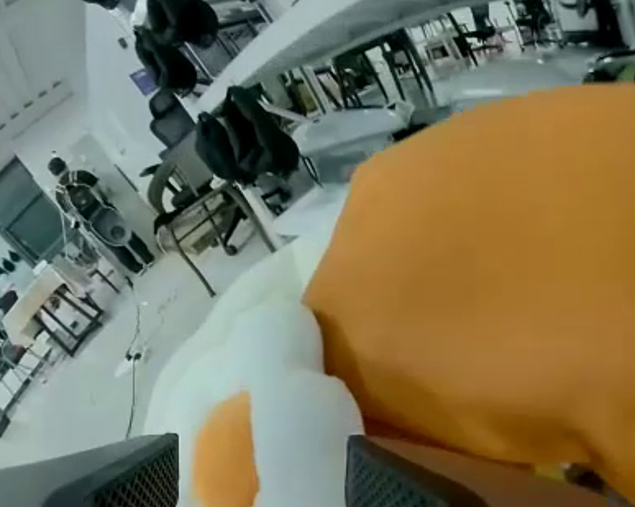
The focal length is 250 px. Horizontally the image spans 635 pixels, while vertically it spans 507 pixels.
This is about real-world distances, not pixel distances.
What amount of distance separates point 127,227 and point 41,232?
5.312 ft

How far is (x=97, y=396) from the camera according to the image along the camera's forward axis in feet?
2.538

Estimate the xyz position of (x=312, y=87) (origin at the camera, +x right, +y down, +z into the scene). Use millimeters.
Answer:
(6, -743, 1076)

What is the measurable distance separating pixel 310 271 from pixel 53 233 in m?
3.928

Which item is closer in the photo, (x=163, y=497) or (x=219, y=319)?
(x=163, y=497)

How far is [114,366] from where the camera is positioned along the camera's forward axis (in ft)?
3.062

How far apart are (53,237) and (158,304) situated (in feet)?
8.974

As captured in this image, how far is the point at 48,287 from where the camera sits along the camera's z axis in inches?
49.43

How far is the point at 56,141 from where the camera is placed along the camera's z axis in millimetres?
2043

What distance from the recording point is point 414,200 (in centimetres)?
26.7

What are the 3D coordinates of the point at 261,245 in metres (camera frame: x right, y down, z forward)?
(-0.288, -0.048, 1.291)

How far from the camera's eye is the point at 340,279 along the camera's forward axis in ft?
0.940

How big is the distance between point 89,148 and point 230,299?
353.0 cm

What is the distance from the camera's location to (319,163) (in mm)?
857

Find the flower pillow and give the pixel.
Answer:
[250,463]

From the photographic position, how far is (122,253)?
2.247m

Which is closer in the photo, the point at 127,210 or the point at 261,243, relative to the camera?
the point at 261,243

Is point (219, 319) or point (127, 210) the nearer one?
point (219, 319)
